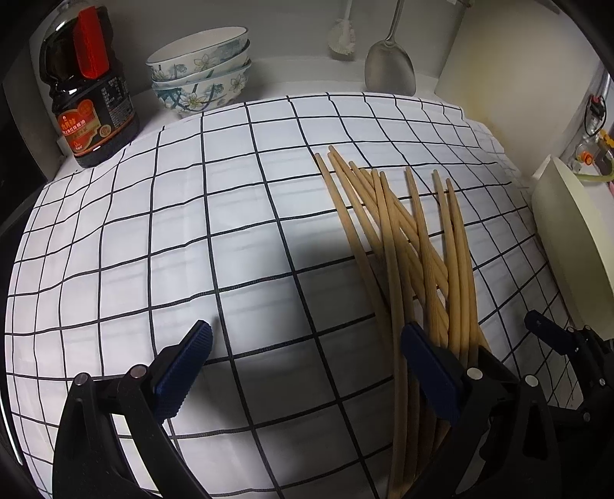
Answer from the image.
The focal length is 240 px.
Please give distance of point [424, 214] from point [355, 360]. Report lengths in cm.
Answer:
About 12.9 cm apart.
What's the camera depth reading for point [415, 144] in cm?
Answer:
It's 22.8 cm away.
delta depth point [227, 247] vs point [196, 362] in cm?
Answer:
Approximately 5.9 cm.
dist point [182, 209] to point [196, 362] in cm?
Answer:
Around 11.6 cm.
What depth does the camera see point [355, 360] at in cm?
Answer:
It's 12.0 cm away.
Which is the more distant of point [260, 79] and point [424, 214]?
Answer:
It's point [260, 79].
